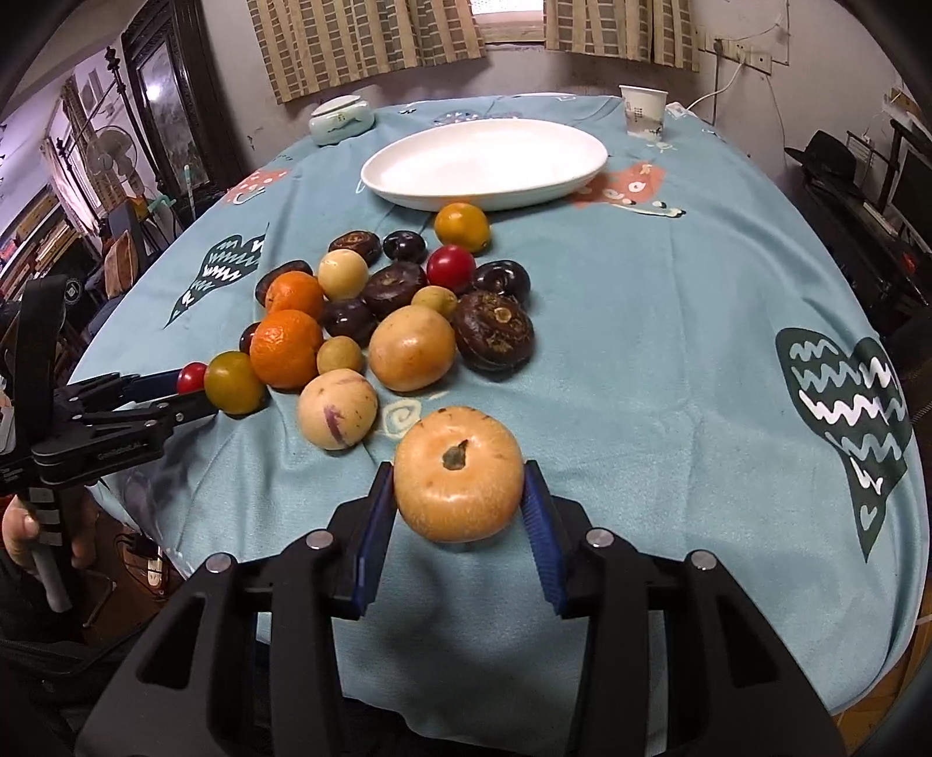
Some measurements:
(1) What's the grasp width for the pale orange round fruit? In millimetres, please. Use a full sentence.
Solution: The real width of the pale orange round fruit is roughly 42mm.
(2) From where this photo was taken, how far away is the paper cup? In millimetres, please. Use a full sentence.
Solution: Seen from the camera, the paper cup lies at a depth of 339mm.
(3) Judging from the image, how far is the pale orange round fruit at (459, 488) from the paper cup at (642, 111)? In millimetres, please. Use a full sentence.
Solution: The Euclidean distance from the pale orange round fruit to the paper cup measures 529mm.
